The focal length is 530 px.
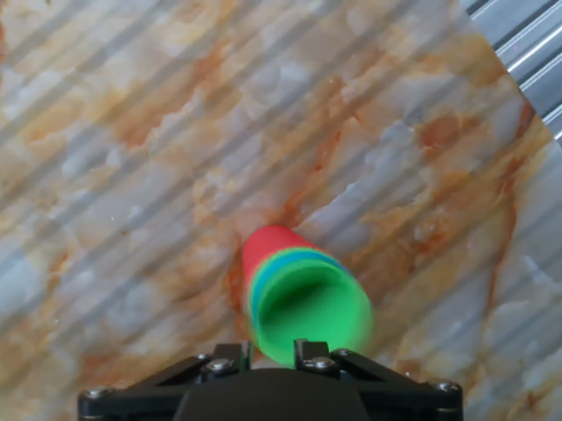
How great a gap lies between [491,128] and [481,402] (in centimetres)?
27.2

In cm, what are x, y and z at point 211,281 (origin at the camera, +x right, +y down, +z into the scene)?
(-6.1, 6.2, 46.6)

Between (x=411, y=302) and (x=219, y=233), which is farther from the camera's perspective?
(x=411, y=302)

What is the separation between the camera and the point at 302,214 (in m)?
0.465

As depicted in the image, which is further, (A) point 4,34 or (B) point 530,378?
(B) point 530,378

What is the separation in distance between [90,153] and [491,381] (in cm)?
43.3

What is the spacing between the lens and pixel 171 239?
1.488 ft

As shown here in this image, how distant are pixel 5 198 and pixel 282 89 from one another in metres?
0.242

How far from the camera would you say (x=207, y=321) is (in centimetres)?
47.3

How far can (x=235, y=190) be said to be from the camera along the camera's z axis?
45.3 centimetres

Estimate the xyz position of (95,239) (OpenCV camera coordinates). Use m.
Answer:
(-0.156, 0.024, 0.444)

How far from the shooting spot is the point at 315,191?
46.3 centimetres

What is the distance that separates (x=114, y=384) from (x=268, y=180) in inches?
8.95

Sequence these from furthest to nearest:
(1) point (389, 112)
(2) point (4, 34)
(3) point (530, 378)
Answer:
(3) point (530, 378)
(1) point (389, 112)
(2) point (4, 34)

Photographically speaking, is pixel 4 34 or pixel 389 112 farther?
pixel 389 112

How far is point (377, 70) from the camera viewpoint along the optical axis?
0.448 m

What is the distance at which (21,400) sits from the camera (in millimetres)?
465

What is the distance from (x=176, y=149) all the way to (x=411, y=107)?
20.5 centimetres

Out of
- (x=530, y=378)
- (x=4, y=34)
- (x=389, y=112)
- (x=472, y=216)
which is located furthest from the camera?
(x=530, y=378)

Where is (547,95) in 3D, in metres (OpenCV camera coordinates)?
(0.239, -0.104, 0.476)

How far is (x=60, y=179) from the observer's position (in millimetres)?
430

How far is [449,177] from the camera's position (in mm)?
477

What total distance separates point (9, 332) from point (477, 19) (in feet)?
1.570
